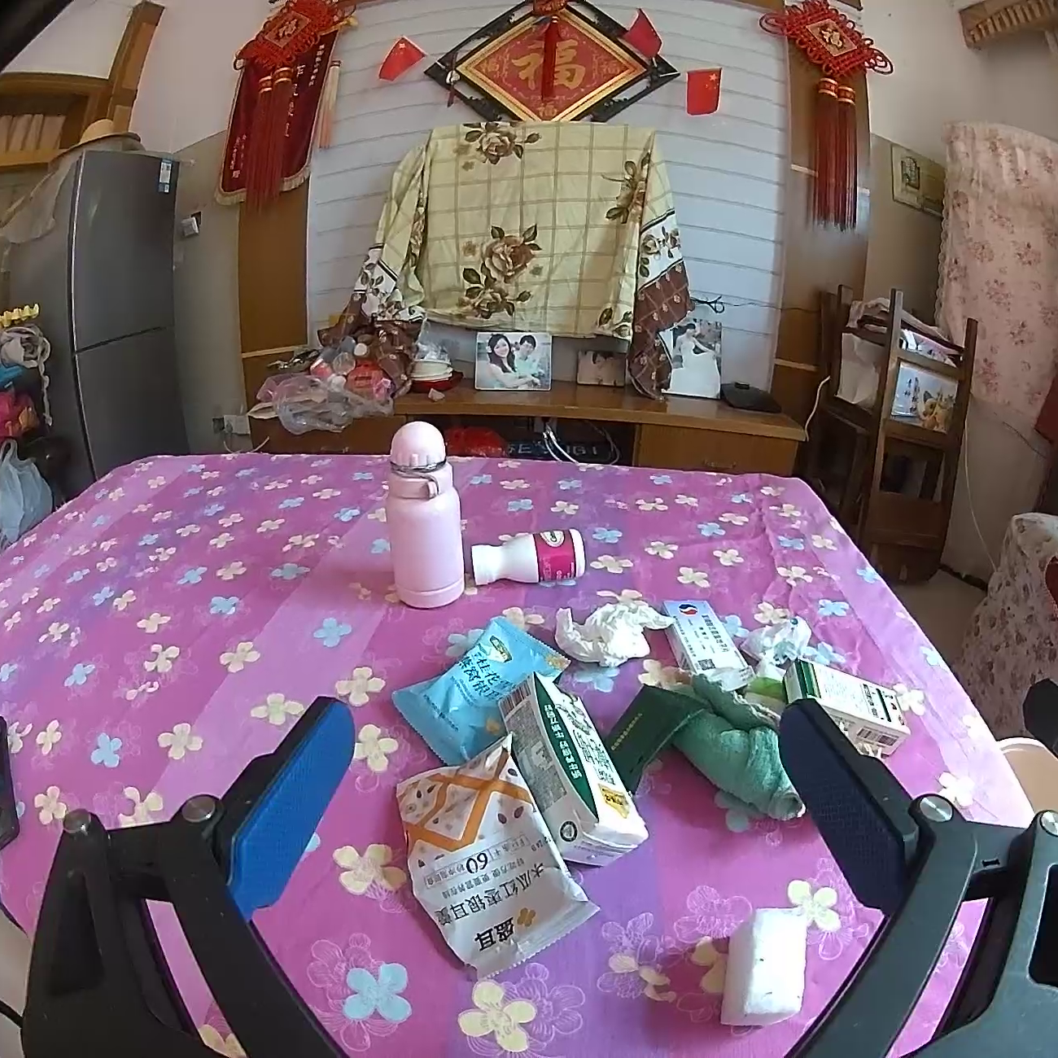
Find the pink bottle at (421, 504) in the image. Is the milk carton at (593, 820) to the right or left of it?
right
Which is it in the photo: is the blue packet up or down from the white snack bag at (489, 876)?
up
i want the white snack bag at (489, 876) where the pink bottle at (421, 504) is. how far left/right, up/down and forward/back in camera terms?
8.2 cm left; 20.7 cm up; 19.4 cm forward
